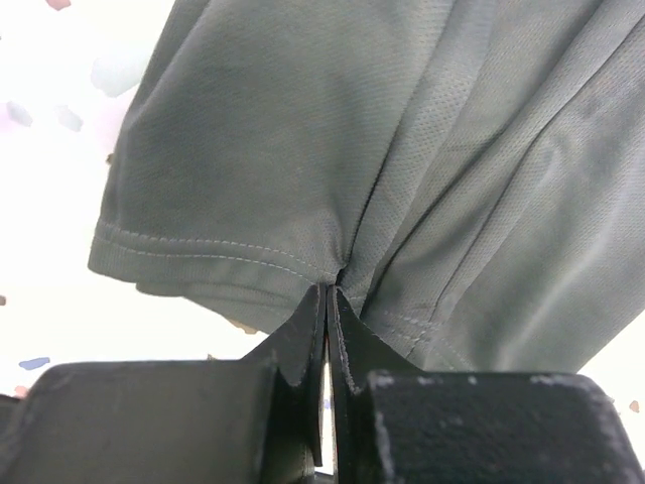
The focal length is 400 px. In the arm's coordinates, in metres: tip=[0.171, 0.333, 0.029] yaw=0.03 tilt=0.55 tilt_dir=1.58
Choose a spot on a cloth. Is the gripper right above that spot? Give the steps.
Cloth: at (245, 202)
Going straight down, the gripper lands at: (326, 276)
Offset right in the picture ≈ -0.031 m
Offset up in the picture ≈ 0.034 m
Picture right, in the arm's axes = (cos(yaw), sin(yaw)) = (cos(0.03), sin(0.03)) = (1.000, 0.030)
Picture up, in the arm's axes = (-sin(yaw), cos(yaw)) = (-0.030, 1.000)
Move = offset right · picture right + offset up · picture up = -0.031 · (1.000, 0.030) + 0.034 · (-0.030, 1.000) = (-0.032, 0.033) m
Target = tip + move = (0.171, 0.333) + (-0.032, 0.033) = (0.139, 0.366) m
Length of the move = √((-0.032)² + 0.033²) = 0.046 m
Lined up (within 0.02 m)? 0.046 ≥ 0.02, so no
